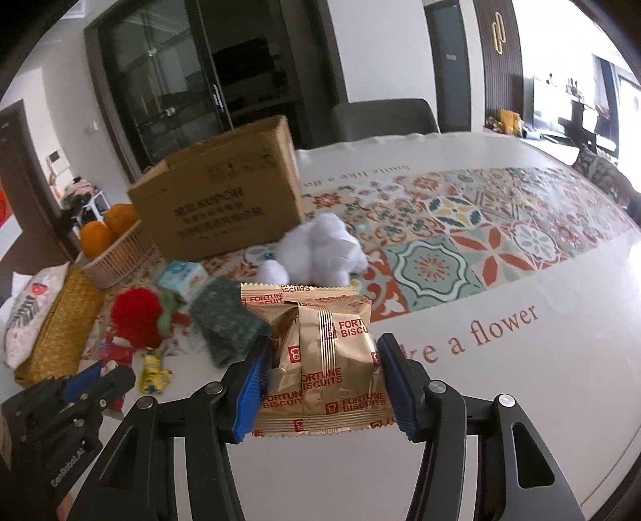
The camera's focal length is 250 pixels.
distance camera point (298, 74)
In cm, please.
Its depth is about 119.5 centimeters.
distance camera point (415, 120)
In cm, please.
Its depth is about 66.8 centimeters.
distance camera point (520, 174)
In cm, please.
Its depth is about 38.6 centimeters.
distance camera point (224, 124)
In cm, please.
Its depth is about 125.1 centimeters.
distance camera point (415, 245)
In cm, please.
Its depth is about 28.6 centimeters.
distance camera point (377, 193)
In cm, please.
Its depth is about 38.9 centimeters.
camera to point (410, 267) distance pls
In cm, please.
Approximately 26.3 centimeters.
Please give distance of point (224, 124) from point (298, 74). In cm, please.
Somewhere around 58.0 centimeters.
